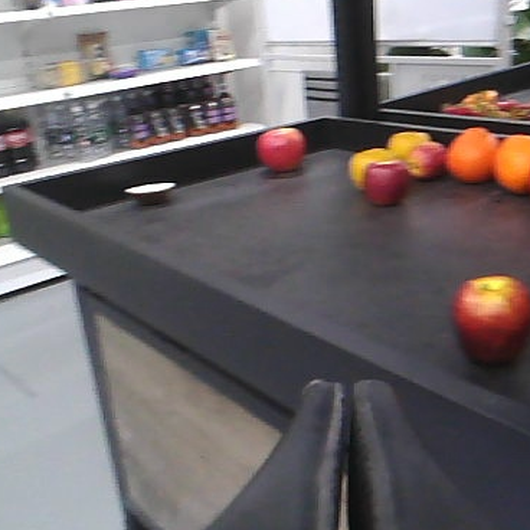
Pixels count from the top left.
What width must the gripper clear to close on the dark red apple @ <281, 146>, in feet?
0.3 feet.
